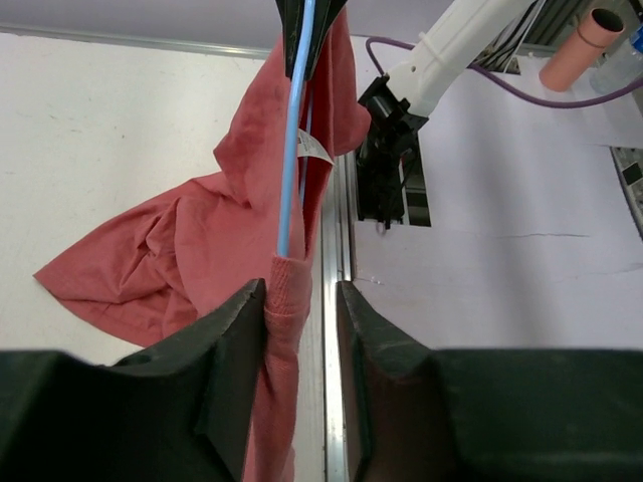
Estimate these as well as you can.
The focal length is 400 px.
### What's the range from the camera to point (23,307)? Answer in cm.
Around 46.8 cm.

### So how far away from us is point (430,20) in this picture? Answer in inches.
Around 28.9 in.

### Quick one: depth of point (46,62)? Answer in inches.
Around 24.7 in.

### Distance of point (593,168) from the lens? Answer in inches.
Around 27.6 in.

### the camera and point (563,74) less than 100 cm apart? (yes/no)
Yes.

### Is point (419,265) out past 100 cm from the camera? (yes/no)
No.

